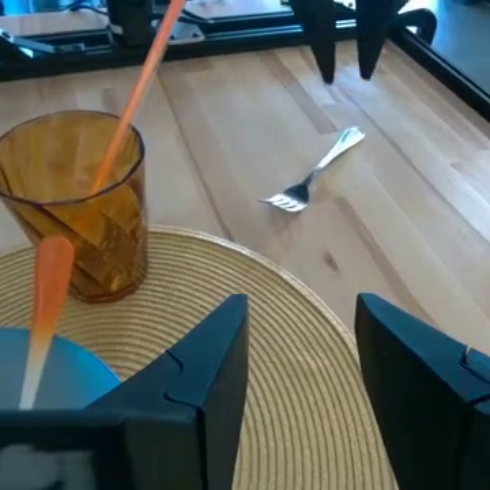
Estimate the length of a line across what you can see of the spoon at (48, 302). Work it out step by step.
Physical size ≈ 7.6 cm
Opposite edges: (38, 386), (57, 236)
Size in pixels = √((57 − 38)² + (386 − 236)²) = 151 px
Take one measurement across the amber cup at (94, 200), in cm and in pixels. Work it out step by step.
Physical size ≈ 12.3 cm
Opposite edges: (34, 119), (146, 269)
Size in pixels = √((146 − 34)² + (269 − 119)²) = 187 px
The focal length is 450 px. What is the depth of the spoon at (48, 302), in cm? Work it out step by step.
Depth = focal length × physical size / size in pixels = 450 × 7.6 / 151 = 22.6 cm
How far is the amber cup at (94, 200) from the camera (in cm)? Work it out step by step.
Depth = focal length × physical size / size in pixels = 450 × 12.3 / 187 = 29.6 cm
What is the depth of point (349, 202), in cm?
41.6
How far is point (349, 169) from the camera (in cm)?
44.8
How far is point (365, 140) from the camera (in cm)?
48.3
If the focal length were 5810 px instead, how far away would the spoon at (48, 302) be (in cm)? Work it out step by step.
Depth = focal length × physical size / size in pixels = 5810 × 7.6 / 151 = 292.4 cm
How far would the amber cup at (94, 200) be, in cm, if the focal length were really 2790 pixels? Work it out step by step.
Depth = focal length × physical size / size in pixels = 2790 × 12.3 / 187 = 183.5 cm
